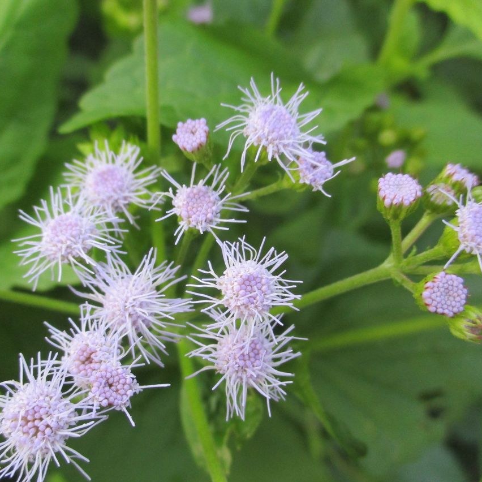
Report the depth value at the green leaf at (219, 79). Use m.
0.103 metres.

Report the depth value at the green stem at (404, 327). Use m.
0.115 metres.

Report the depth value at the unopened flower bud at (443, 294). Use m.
0.084 metres.

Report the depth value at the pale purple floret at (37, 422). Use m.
0.082 metres.

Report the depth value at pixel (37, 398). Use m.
0.083 metres.

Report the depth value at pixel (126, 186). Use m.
0.092 metres.

